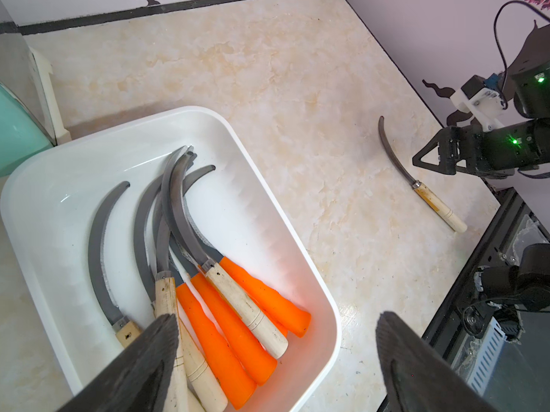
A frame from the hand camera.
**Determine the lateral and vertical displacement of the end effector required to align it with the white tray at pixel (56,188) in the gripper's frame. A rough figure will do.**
Left by 0.25 m, down by 0.05 m

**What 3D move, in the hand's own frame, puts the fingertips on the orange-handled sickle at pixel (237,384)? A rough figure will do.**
Left by 0.04 m, down by 0.23 m, forward by 0.10 m

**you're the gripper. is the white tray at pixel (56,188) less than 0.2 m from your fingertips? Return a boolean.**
False

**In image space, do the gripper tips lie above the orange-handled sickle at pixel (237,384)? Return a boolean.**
True

